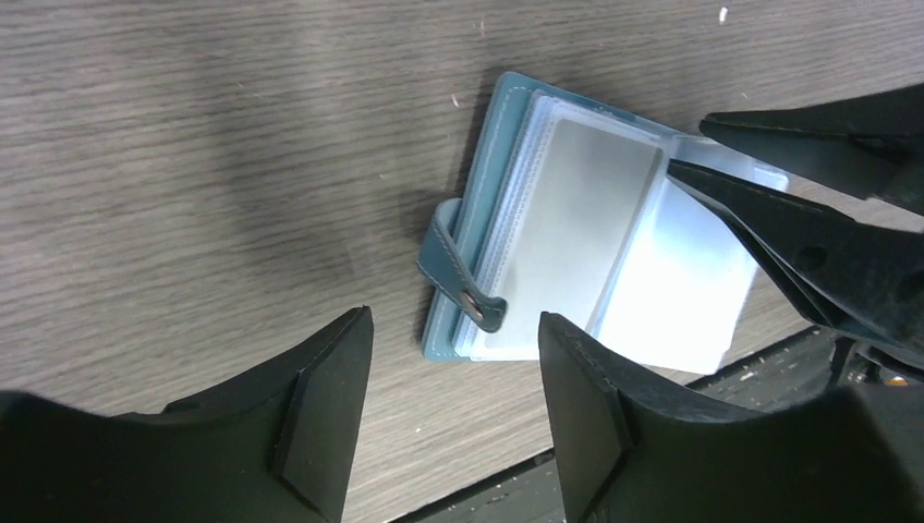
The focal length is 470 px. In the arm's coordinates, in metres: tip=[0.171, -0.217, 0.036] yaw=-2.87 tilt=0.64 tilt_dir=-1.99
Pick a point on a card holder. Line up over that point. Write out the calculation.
Card holder: pixel (569, 211)
Going straight down, the gripper lands at: (423, 290)
Error right in the picture ~ 0.053 m
Error up in the picture ~ 0.026 m
Picture right, in the arm's axes = (cos(yaw), sin(yaw)) = (cos(-2.87), sin(-2.87)) = (-0.963, -0.268)
Picture up, in the arm's axes = (-sin(yaw), cos(yaw)) = (0.268, -0.963)
Move = error right * picture right + error up * picture up = 0.053 * (-0.963, -0.268) + 0.026 * (0.268, -0.963) = (-0.044, -0.039) m
Goal = tip + move = (0.171, -0.217) + (-0.044, -0.039) = (0.127, -0.256) m
Distance to move = sqrt((-0.044)**2 + (-0.039)**2) = 0.059 m
Already lined up (within 0.02 m)? 0.059 >= 0.02, so no
